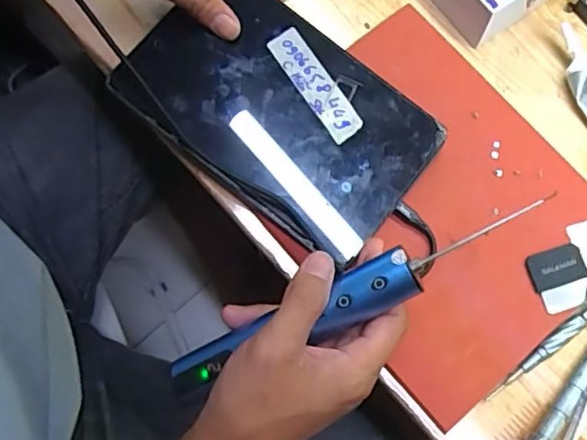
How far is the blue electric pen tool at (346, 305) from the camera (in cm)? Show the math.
Edge pixels: (175, 385), (555, 194)
Real span parallel to the image plane: about 23.9 cm
Apparent span = sqrt((555 - 175)^2 + (385 - 194)^2) = 425 px
Focal length: about 580 px
Depth = focal length * real span / apparent span = 580 * 23.9 / 425 = 32.6 cm
